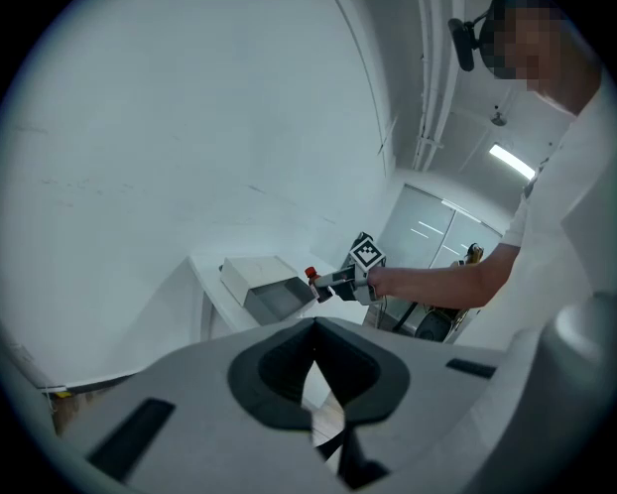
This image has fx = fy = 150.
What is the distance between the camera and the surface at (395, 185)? 246.2 cm.
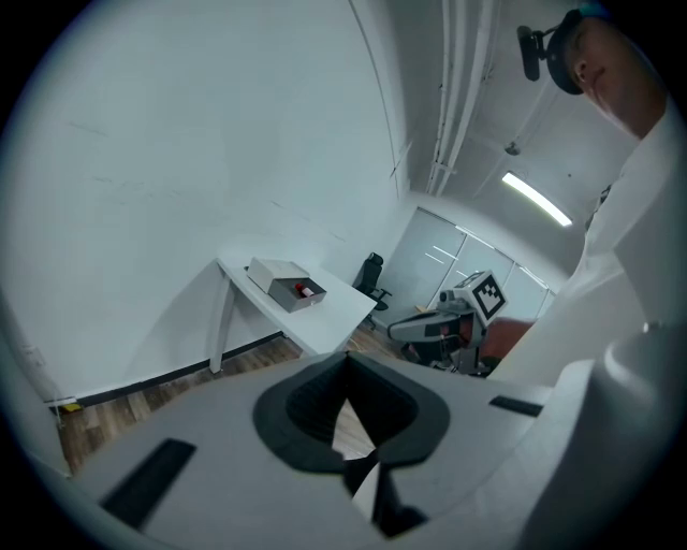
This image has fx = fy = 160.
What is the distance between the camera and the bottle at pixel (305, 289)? 64.5 cm.
